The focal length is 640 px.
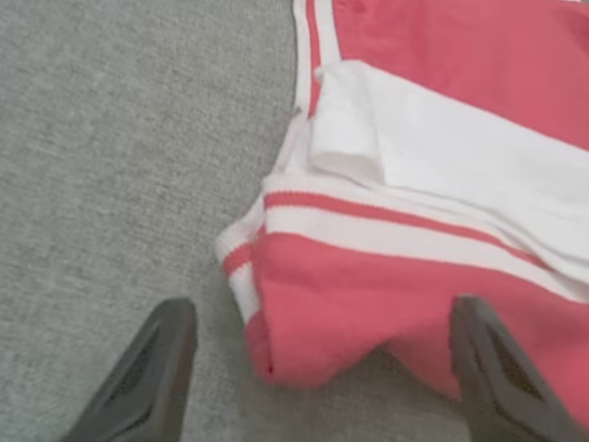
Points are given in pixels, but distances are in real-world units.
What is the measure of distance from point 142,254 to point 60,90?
1.83 inches

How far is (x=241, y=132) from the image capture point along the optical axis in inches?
6.60

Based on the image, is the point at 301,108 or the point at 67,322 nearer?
the point at 67,322

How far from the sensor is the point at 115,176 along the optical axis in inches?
5.61

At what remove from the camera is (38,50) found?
156 millimetres

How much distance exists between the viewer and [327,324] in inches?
4.62

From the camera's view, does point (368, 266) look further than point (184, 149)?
No

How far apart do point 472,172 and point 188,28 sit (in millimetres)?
88

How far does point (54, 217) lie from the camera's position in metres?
0.131

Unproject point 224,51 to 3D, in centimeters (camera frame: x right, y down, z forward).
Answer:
(-1.9, -4.8, 18.4)

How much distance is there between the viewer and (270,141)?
0.557 ft

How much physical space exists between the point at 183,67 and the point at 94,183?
48 millimetres

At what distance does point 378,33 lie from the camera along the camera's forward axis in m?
0.219

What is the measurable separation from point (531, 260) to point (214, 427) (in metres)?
0.088

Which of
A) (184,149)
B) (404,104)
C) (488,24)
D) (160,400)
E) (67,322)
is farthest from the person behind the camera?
(488,24)

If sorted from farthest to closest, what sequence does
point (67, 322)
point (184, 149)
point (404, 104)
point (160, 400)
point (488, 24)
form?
point (488, 24), point (404, 104), point (184, 149), point (67, 322), point (160, 400)

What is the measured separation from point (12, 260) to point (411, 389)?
0.288 ft

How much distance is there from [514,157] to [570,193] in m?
0.018

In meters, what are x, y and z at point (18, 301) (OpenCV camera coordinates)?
(-0.051, 0.015, 0.118)

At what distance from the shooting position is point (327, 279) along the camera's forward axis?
12.4cm

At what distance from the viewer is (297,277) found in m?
0.123

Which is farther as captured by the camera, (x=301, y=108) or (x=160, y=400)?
(x=301, y=108)

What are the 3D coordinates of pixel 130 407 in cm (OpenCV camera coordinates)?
(-2.1, 2.4, 8.0)
